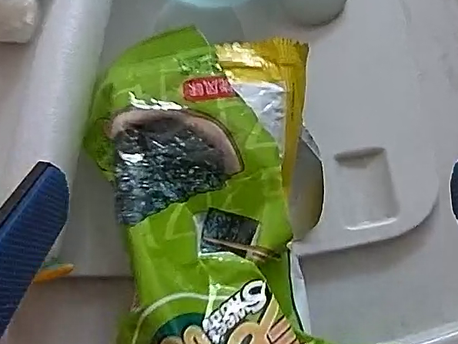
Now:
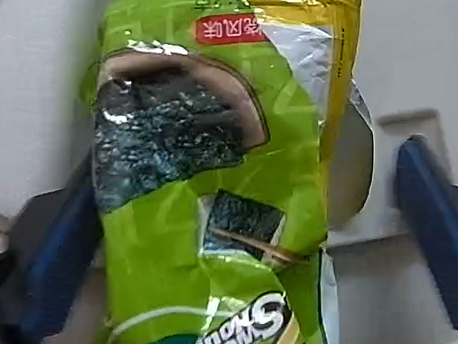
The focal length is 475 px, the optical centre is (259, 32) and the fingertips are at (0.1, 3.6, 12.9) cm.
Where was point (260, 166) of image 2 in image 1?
[238, 188]
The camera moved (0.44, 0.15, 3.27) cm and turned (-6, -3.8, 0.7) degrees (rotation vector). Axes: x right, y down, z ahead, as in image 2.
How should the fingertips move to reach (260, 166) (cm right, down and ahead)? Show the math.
Same point in image 1: (238, 188)
Lens distortion: too large to triangulate
Depth by eye: about 8.8 cm
Right of the camera = (x - centre x) * depth / focal length = (260 - 259) * 8.8 / 475 = 0.0 cm
Down from the camera = (y - centre y) * depth / focal length = (166 - 32) * 8.8 / 475 = 2.5 cm
Offset = (right, down, depth) - fingertips = (0.0, 2.5, 8.8) - (0.1, 3.6, 12.9) = (-0.1, -1.1, -4.1) cm
Would the fingertips close on that exact spot? no
